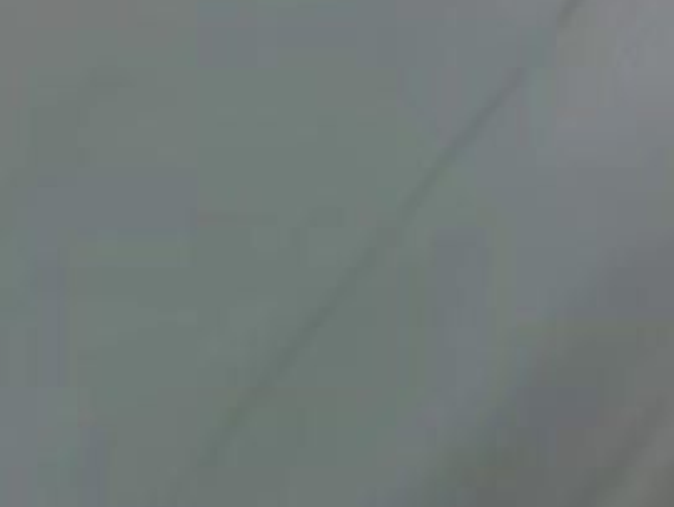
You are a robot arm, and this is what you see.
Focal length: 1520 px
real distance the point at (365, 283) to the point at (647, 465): 66.9 cm
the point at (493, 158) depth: 68.1 cm
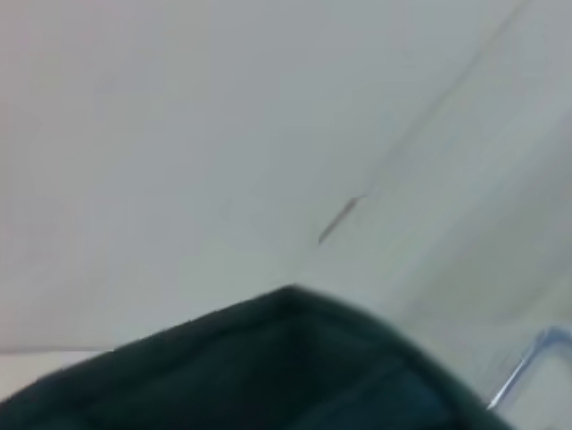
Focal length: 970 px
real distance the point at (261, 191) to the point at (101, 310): 11.2 cm
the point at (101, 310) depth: 55.9 cm
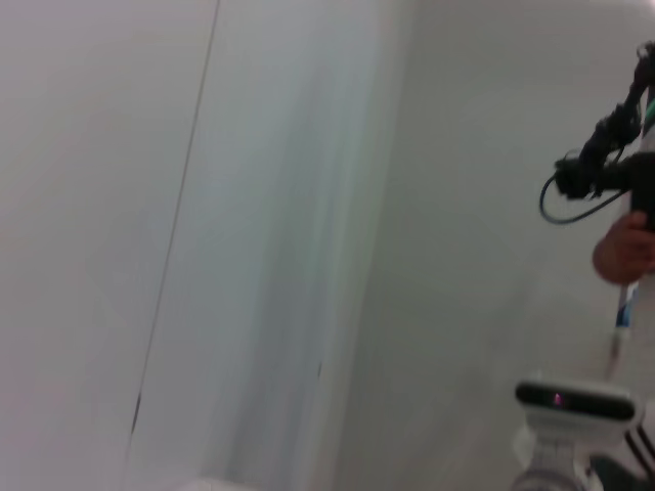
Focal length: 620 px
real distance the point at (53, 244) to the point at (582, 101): 153.0 cm
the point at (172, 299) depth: 72.9 cm
